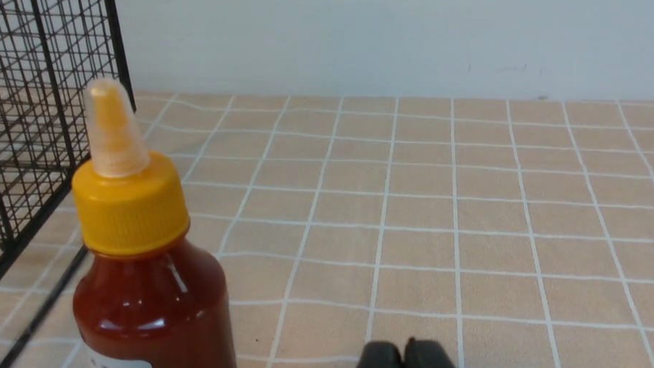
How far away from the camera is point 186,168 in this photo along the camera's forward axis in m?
0.506

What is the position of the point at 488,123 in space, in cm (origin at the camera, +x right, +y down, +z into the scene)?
(13.7, -5.1, 55.2)

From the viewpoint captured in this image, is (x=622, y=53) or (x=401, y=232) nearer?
(x=401, y=232)

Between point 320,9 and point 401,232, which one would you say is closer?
point 401,232

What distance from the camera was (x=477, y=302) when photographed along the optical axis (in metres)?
0.366

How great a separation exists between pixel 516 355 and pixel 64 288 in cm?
25.9

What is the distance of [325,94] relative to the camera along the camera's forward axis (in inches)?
24.23

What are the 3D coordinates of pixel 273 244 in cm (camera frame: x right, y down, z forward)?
(-3.4, 3.8, 42.0)

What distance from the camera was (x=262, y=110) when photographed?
1.926 ft

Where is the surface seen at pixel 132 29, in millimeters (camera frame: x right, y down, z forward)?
(-170, -135, 605)

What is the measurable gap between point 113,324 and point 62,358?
0.162 metres

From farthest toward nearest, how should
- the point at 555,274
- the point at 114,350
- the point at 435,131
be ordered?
the point at 435,131 → the point at 555,274 → the point at 114,350

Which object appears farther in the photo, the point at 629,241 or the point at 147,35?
the point at 147,35

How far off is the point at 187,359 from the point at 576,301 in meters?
0.240

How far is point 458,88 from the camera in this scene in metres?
0.597

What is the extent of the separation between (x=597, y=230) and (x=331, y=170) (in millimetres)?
195

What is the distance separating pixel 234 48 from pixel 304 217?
22.3cm

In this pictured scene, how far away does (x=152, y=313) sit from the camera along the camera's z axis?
205 mm

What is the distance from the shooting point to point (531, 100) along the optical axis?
58.8cm

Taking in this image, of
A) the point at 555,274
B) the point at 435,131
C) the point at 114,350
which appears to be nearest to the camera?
the point at 114,350

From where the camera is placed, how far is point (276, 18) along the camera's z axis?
581 millimetres

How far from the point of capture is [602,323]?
0.348 metres

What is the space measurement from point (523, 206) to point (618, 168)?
0.096 m
